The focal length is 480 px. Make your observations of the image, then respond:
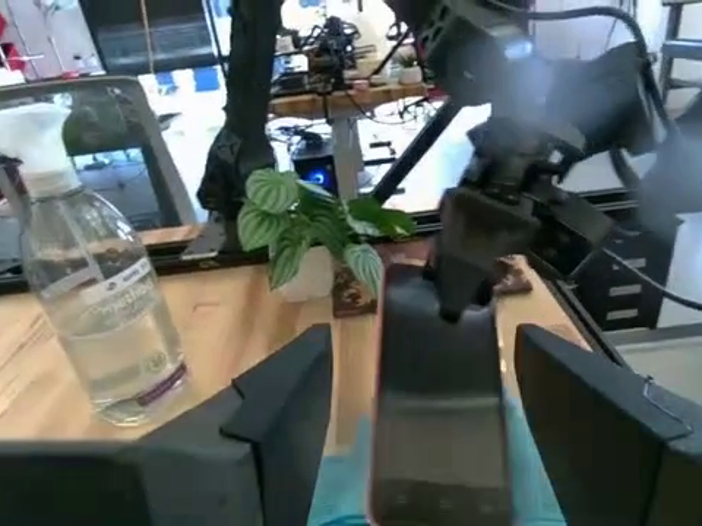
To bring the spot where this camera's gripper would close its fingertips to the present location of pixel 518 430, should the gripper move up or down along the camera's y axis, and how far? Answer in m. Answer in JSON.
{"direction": "down", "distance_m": 0.103}

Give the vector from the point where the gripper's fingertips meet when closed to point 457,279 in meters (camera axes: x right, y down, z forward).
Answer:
(0.047, -0.010, 0.178)

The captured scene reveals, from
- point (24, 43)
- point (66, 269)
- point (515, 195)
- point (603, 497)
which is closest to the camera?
point (603, 497)

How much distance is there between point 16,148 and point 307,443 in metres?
0.332

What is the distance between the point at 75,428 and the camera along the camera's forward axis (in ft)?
1.367

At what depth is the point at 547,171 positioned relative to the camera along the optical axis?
10.95 inches

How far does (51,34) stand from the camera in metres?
3.477

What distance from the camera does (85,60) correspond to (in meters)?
3.560

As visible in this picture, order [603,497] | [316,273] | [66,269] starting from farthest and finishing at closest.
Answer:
[316,273] → [66,269] → [603,497]

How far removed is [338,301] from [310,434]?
0.437 metres

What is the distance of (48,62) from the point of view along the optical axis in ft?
11.658

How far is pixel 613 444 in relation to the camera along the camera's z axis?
67 mm

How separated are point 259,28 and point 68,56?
12.498 feet

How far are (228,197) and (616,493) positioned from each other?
23.05 inches

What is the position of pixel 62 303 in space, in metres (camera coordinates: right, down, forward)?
(-0.211, 0.030, 0.361)

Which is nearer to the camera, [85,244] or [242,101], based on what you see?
[85,244]

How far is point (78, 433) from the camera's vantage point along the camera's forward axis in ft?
1.347

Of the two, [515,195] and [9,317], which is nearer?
[515,195]

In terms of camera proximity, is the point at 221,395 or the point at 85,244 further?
the point at 85,244

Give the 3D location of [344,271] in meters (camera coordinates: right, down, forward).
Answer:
(-0.006, 0.010, 0.568)

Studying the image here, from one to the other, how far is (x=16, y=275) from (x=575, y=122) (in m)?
0.732

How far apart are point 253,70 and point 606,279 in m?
0.536

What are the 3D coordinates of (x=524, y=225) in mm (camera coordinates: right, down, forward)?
(108, -23, 287)

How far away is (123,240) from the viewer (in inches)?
14.64

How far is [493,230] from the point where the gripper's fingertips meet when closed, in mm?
199

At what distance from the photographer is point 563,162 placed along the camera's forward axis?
0.875 feet

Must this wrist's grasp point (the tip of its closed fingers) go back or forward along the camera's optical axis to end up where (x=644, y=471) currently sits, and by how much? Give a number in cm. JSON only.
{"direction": "back", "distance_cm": 4.8}
